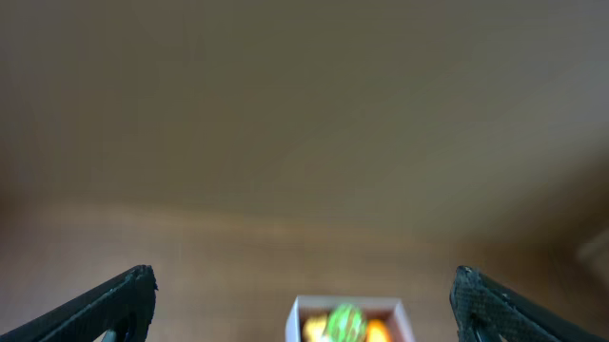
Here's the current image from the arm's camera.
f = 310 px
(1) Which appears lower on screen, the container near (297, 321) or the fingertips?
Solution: The container near (297, 321)
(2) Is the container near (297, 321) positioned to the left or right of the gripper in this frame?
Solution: Left
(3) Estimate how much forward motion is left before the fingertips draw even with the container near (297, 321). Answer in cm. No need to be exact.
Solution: 26 centimeters
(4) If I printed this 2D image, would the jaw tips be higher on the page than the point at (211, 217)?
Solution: No
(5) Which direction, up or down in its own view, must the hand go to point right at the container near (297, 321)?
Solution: Down
